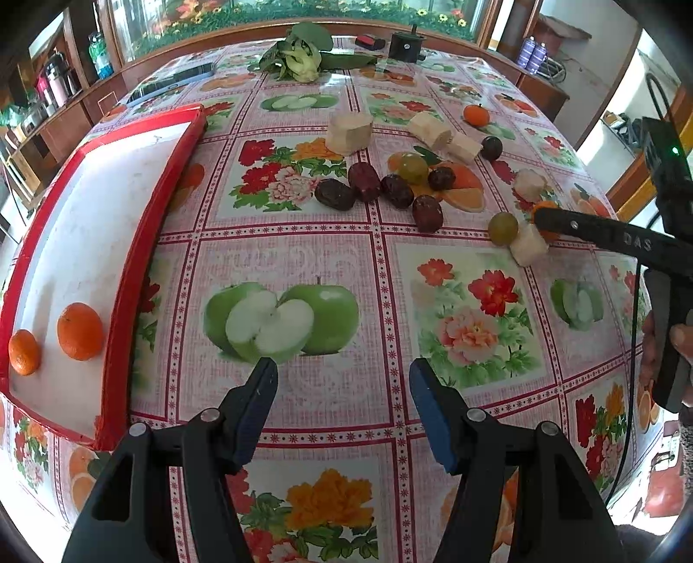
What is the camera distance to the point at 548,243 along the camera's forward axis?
0.185m

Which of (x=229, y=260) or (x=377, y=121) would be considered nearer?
(x=229, y=260)

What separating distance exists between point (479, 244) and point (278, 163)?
16.6cm

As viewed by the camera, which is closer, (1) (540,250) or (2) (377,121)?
(1) (540,250)

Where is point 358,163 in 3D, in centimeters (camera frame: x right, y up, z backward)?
(1.1, 9.1, -17.3)

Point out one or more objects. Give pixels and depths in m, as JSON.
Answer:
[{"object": "red tray", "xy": [130, 277], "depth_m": 0.117}]

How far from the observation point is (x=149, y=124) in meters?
0.188

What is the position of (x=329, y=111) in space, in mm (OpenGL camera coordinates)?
(-14, 189, -231)

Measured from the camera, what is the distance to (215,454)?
60mm

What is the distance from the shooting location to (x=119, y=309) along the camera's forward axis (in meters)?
0.106

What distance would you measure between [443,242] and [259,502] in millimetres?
192

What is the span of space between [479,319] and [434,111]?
0.262m

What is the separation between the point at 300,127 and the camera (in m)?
0.215

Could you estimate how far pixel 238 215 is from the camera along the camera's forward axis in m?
0.167

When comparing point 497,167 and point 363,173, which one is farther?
point 497,167

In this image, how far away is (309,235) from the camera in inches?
6.45

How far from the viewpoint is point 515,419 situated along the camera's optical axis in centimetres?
12.3

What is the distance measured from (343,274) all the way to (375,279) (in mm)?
19
